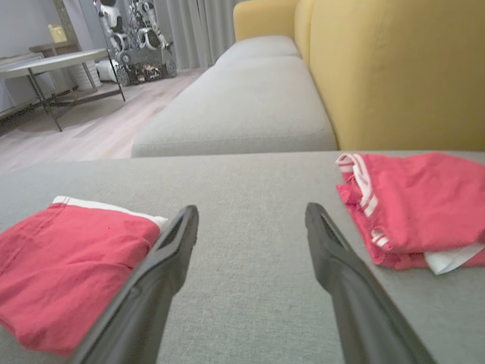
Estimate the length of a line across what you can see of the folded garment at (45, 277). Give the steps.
True span ≈ 14.9 cm
Endpoints: (7, 328), (103, 203)
Span in pixels = √((103 - 7)² + (328 - 203)²) = 158 px
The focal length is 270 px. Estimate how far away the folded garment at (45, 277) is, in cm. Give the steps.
Distance from the camera = focal length × true span / span in pixels = 270 × 14.9 / 158 = 25.5 cm
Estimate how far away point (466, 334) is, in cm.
20.2
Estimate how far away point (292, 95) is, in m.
0.836
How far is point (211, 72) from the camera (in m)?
1.283
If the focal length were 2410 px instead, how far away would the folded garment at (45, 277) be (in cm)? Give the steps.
Distance from the camera = focal length × true span / span in pixels = 2410 × 14.9 / 158 = 227.3 cm
